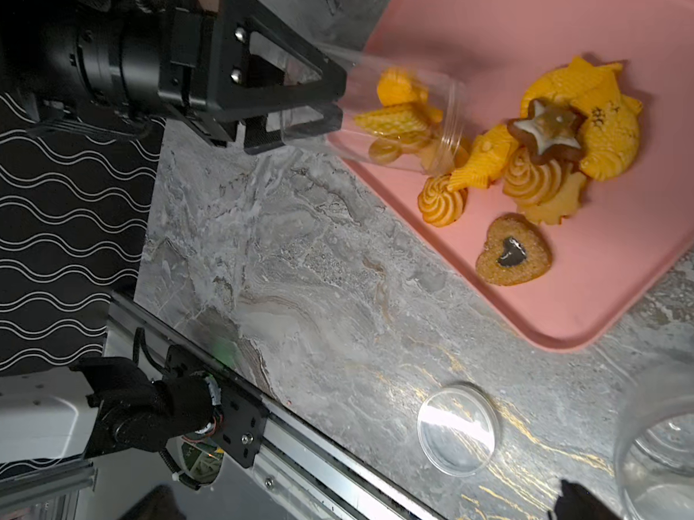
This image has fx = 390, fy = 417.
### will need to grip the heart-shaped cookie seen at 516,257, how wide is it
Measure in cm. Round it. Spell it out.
Five centimetres.

